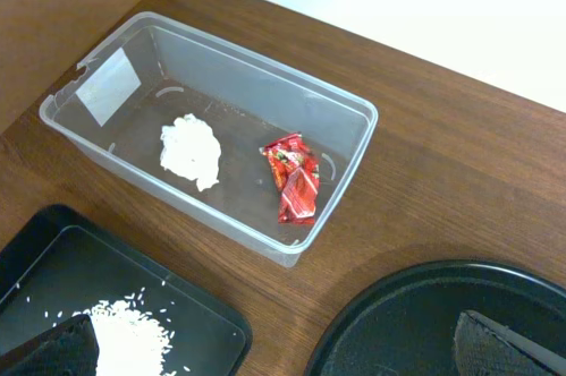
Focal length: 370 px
How far from the tips of my gripper is the red wrapper?
Options: 18 centimeters | 35 centimeters
35 centimeters
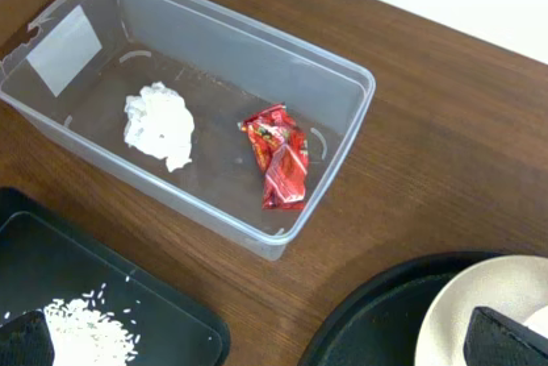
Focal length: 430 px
How far from the tips of my gripper is the small red foil wrapper?
Options: 34 centimeters | 16 centimeters
34 centimeters
